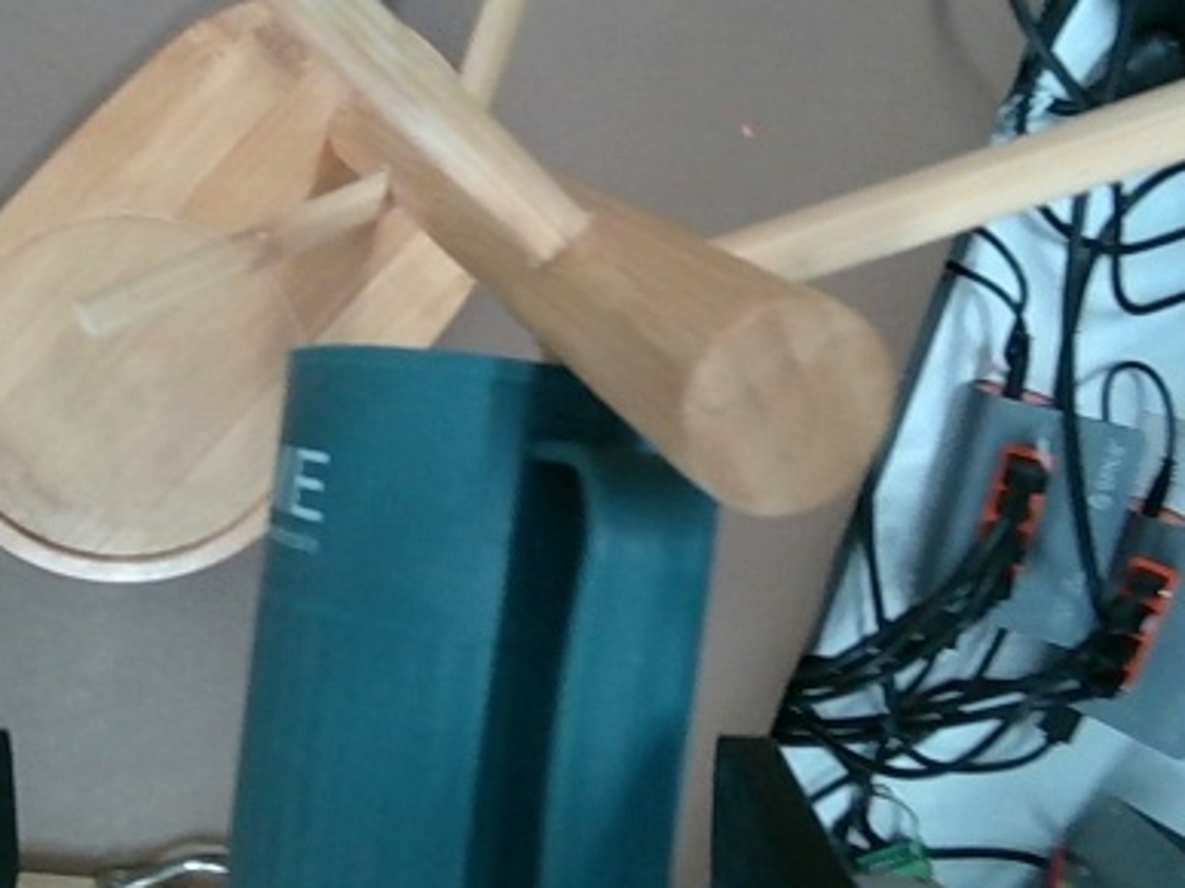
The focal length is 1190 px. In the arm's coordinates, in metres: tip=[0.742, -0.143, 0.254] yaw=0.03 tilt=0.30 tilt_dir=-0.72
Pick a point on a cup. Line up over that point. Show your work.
Cup: pixel (473, 681)
Spot straight below the gripper: (351, 756)
Offset right in the image ≈ 0.017 m
Offset up in the image ≈ 0.011 m
Image right, in the arm's axes = (cos(yaw), sin(yaw)) = (cos(0.03), sin(0.03)) = (1.000, 0.030)
Image up, in the arm's axes = (-sin(yaw), cos(yaw)) = (-0.030, 1.000)
Move = offset right × image right + offset up × image up = 0.017 × (1.000, 0.030) + 0.011 × (-0.030, 1.000) = (0.017, 0.012) m
Target = tip + move = (0.742, -0.143) + (0.017, 0.012) = (0.759, -0.131) m
Length of the move = √(0.017² + 0.012²) = 0.021 m
Lined up before the move (within 0.02 m)? 0.021 ≥ 0.02, so no
